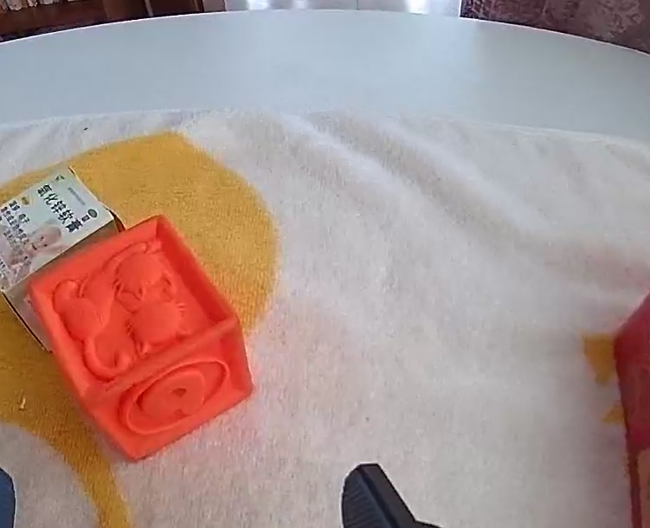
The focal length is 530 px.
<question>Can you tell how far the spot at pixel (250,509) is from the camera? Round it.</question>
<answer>Approximately 16 cm</answer>
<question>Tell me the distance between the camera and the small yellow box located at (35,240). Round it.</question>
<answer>Approximately 17 cm</answer>
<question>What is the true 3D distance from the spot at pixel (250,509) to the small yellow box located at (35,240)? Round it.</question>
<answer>Approximately 12 cm</answer>
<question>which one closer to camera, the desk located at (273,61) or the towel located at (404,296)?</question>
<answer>The towel</answer>
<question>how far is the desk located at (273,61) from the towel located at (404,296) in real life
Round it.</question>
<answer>Approximately 19 cm</answer>
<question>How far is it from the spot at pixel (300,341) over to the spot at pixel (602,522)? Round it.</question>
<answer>Approximately 14 cm</answer>
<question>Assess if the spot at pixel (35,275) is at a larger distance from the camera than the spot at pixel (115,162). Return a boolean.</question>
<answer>False</answer>
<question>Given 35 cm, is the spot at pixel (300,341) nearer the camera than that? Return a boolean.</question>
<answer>True</answer>
